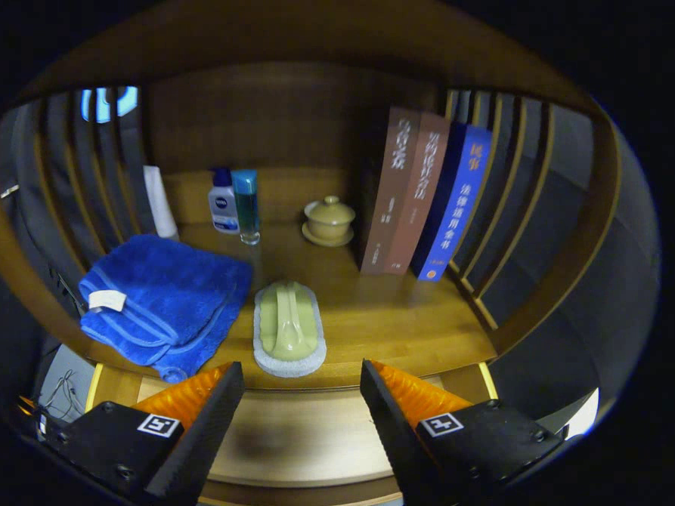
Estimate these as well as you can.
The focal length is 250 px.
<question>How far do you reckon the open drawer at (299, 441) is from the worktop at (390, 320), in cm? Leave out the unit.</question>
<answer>22.4</answer>
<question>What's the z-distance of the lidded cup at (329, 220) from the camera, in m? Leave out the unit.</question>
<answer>0.382</answer>
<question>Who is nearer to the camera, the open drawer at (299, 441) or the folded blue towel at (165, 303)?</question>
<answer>folded blue towel</answer>
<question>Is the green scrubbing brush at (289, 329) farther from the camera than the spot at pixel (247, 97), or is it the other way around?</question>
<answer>spot at pixel (247, 97)</answer>
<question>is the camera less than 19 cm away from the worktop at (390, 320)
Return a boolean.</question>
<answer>False</answer>
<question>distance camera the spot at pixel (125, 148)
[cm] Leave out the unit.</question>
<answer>24.6</answer>
